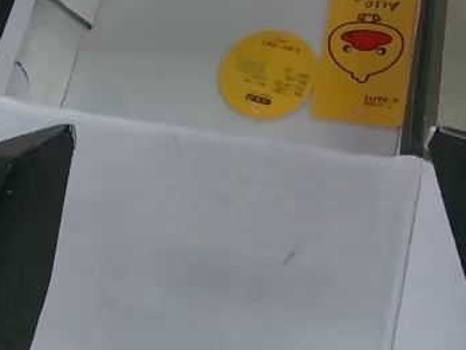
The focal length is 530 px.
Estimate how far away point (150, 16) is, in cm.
26.6
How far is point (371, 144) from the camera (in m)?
0.216
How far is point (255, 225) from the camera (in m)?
0.167
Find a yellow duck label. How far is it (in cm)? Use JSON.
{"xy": [366, 50], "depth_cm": 23.1}
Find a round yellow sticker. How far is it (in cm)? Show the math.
Location: (269, 74)
Edge pixels: (218, 74), (315, 74)
Size in the image = 315 - 218 = 97 px
True size ~ 4.4 cm
Distance from the camera = focal length * true size / size in the image = 530 * 4.4 / 97 = 24.0 cm
